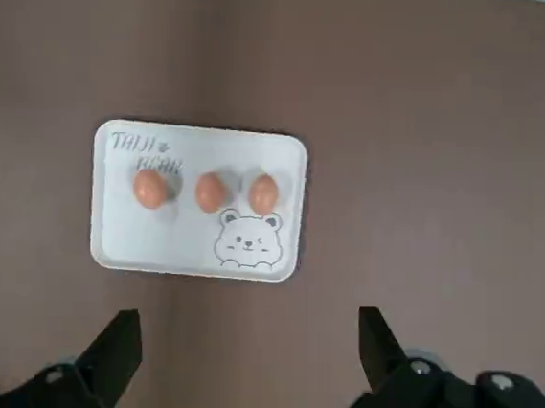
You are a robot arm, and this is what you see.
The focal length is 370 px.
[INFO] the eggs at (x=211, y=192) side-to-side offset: left: 3.2 in
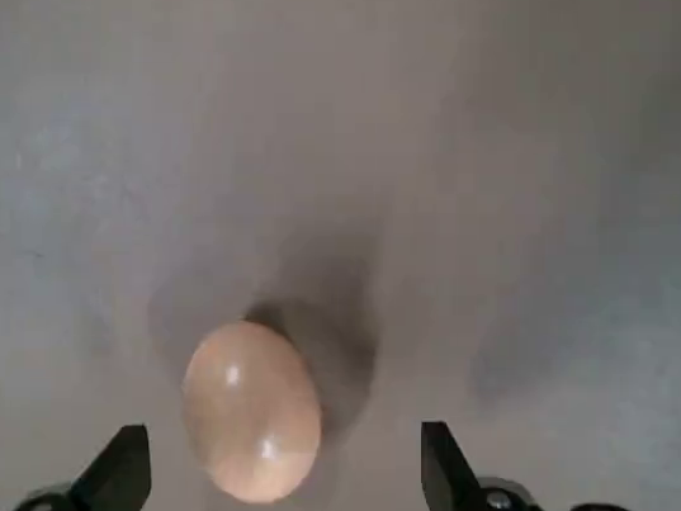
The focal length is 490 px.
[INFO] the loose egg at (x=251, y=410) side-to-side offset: left: 0.4 in
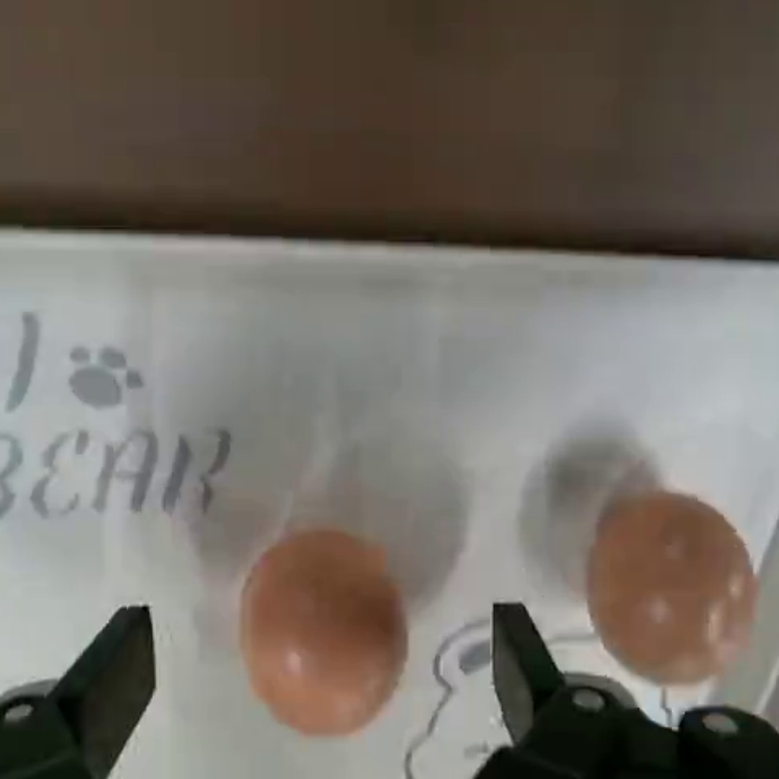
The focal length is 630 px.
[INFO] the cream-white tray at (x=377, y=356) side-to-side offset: right: 0.5 in
